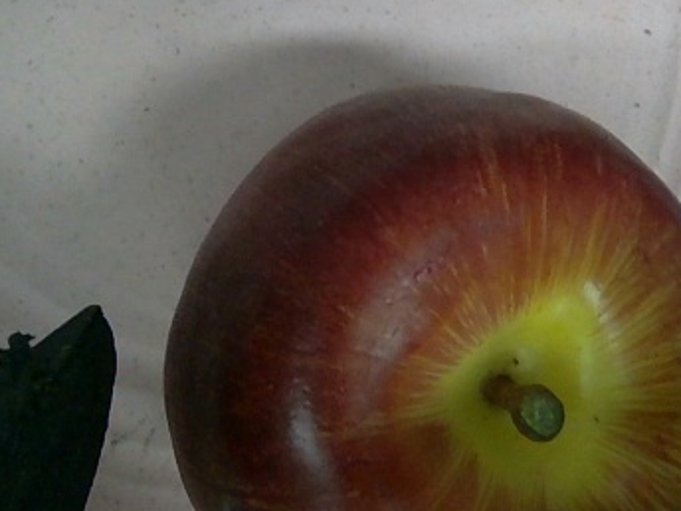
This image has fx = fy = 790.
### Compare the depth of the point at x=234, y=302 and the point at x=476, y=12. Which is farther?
the point at x=476, y=12

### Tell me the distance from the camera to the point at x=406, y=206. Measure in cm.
8.8 cm

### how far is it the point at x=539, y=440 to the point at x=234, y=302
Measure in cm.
3.8 cm

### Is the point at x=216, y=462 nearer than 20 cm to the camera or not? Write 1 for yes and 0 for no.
1

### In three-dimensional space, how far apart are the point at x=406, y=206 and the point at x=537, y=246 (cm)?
1.6 cm

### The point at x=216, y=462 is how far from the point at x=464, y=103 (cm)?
5.3 cm

